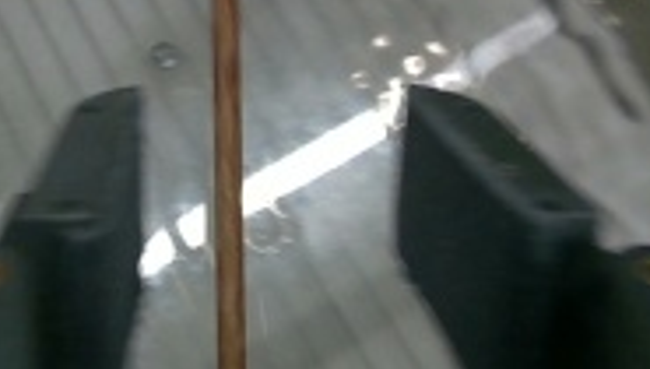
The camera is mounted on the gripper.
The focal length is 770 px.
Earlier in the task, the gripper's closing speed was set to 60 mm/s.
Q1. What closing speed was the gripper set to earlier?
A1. The gripper's closing speed was set to 60 mm/s.

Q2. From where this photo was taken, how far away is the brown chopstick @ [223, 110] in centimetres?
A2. 20.4

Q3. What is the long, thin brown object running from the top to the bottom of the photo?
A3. A thin stick, like a chopstick

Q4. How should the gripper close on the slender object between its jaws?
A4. Gently, so it doesn't snap

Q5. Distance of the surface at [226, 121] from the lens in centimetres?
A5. 20.3

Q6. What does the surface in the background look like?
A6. Shiny grey, with droplets on it

